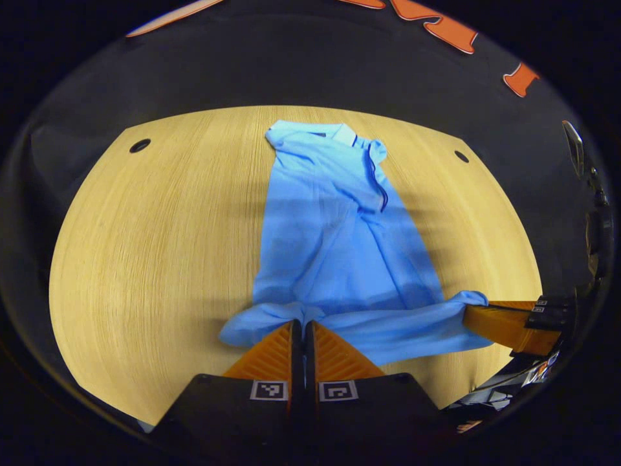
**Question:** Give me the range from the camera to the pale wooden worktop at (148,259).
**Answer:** 7.1 inches.

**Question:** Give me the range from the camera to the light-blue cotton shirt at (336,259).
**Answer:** 7.9 inches.

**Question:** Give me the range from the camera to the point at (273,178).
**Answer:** 10.2 inches.

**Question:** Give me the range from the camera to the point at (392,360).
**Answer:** 5.4 inches.

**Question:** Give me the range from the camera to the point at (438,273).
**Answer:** 8.0 inches.

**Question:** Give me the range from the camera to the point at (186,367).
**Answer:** 5.0 inches.

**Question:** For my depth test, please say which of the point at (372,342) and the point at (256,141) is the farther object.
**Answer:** The point at (256,141).

